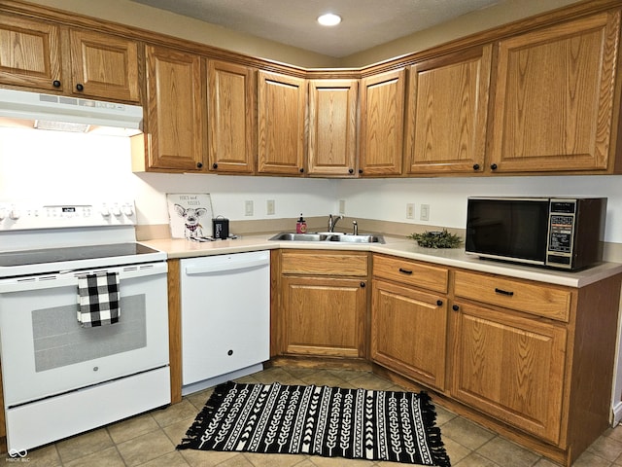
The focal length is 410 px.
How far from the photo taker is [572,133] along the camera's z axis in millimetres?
1965

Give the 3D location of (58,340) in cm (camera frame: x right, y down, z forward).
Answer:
(-122, 51, 198)

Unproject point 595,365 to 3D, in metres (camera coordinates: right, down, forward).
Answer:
(1.39, 0.65, 2.01)

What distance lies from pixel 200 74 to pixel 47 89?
87cm

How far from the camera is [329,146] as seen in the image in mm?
3105

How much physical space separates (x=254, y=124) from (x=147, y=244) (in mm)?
1088

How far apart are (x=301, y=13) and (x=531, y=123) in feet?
5.31

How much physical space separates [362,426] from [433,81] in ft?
6.82

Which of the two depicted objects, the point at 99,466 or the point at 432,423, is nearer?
the point at 99,466

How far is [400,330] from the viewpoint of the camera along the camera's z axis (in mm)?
2568

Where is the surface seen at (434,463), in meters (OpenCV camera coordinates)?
(0.58, 1.07, 1.91)

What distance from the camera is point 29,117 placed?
6.58 feet

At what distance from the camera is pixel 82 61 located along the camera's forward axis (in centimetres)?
218

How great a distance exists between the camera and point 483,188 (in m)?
2.70

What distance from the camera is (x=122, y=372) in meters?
2.18

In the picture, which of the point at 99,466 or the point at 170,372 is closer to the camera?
the point at 99,466

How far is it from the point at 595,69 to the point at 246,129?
6.55 feet

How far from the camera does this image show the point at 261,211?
334 centimetres

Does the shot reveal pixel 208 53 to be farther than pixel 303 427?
Yes

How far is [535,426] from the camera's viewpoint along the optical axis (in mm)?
1956

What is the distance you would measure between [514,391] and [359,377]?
1027 mm
